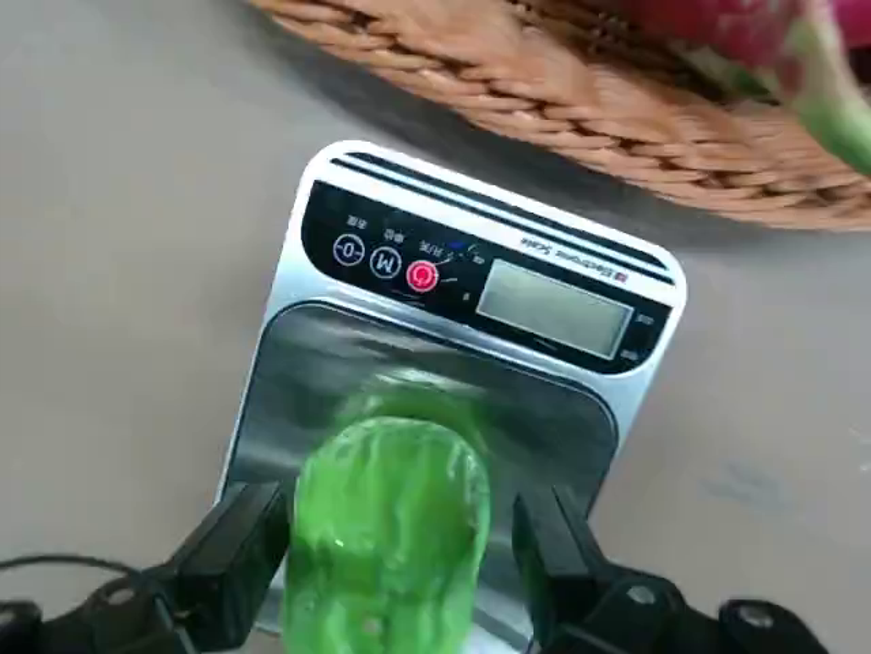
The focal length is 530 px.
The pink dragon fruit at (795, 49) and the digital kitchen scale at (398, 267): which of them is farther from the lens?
the digital kitchen scale
